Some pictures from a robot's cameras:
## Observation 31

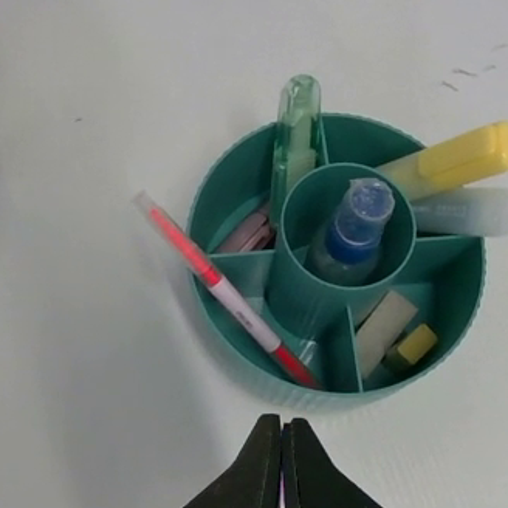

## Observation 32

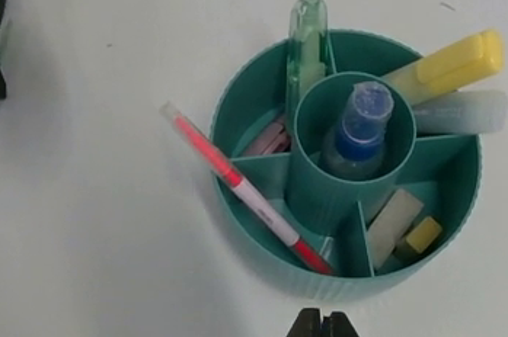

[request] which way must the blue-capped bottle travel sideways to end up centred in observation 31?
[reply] left
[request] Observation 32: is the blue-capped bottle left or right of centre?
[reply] right
